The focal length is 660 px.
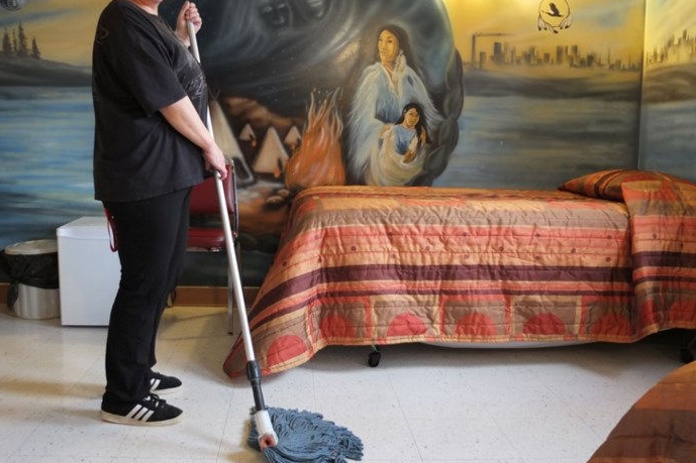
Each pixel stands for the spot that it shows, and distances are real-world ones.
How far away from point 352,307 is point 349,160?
1.11 m

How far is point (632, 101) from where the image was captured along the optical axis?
3.35 meters

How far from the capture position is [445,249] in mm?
2430

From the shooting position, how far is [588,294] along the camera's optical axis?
8.15ft

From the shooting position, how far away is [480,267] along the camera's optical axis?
2.44 m

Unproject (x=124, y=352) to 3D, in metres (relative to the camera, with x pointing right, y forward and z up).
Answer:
(-0.62, 1.82, -0.34)

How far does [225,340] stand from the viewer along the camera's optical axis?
8.79 ft

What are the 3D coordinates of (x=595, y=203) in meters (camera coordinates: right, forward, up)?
(0.96, 2.61, 0.11)

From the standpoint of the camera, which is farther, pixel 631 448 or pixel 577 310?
pixel 577 310

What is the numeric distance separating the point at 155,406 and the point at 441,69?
2155 mm

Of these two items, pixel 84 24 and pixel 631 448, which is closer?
pixel 631 448

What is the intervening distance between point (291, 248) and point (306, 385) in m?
0.48

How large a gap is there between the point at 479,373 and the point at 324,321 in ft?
1.89

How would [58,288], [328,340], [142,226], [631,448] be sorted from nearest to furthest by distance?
1. [631,448]
2. [142,226]
3. [328,340]
4. [58,288]

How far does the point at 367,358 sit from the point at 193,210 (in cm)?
116

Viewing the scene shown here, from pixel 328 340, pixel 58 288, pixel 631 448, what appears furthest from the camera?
pixel 58 288

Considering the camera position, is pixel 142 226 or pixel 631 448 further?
pixel 142 226

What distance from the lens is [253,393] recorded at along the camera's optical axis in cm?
195

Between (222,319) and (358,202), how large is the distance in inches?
36.9

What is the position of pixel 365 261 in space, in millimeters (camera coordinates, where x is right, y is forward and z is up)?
(60, 2362, -108)

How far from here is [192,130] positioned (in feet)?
5.78

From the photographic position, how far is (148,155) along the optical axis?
172 cm

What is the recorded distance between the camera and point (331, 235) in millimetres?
2368
